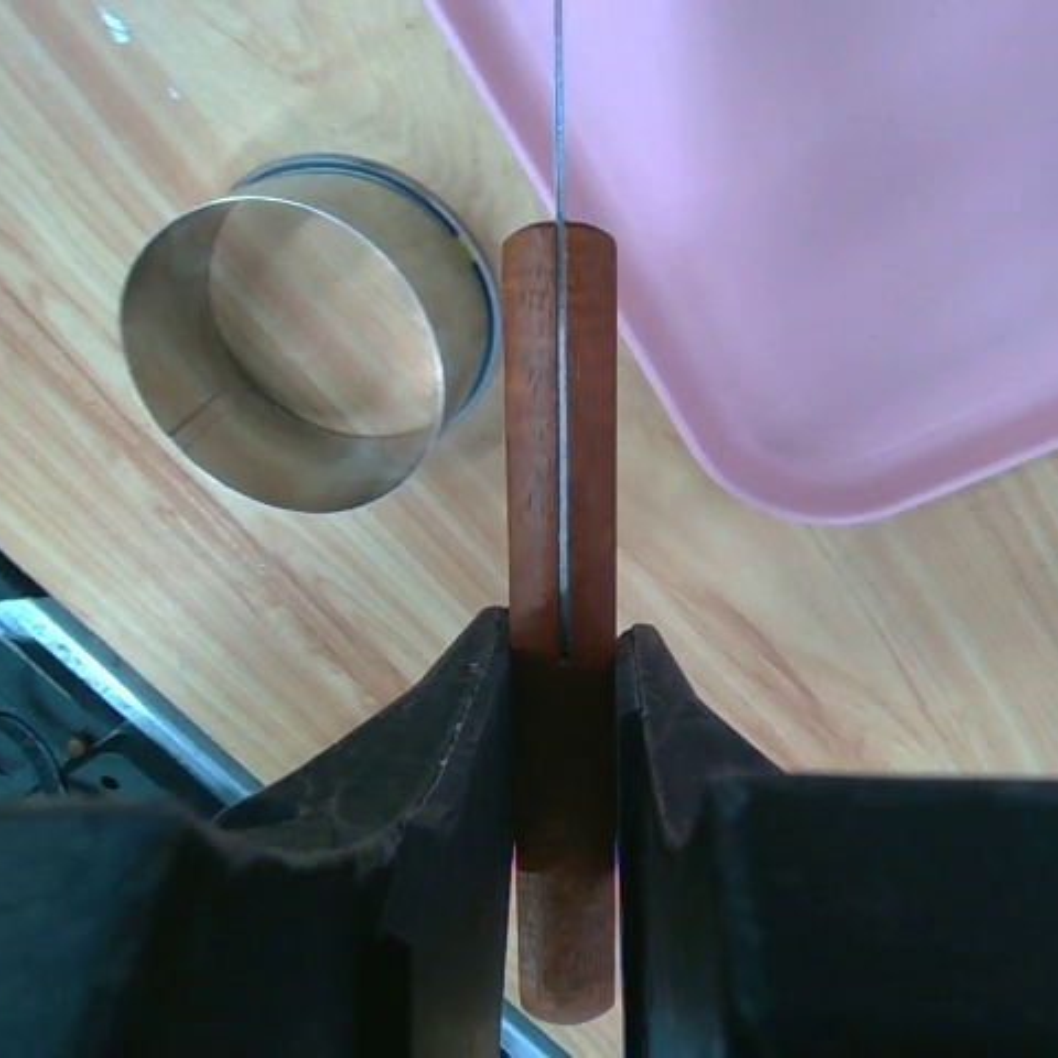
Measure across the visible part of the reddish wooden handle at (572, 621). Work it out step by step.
Physical size ≈ 1.3 cm
Endpoints: (511, 623), (615, 621)
Size in the image = sqrt((615 - 511)^2 + (623 - 621)^2) = 104 px
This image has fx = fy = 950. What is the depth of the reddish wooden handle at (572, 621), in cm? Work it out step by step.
Distance = focal length * physical size / size in the image = 950 * 1.3 / 104 = 11.9 cm
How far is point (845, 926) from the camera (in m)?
0.031
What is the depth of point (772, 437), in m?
0.216
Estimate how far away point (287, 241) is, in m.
0.209
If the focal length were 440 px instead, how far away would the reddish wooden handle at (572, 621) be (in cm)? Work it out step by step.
Distance = focal length * physical size / size in the image = 440 * 1.3 / 104 = 5.5 cm
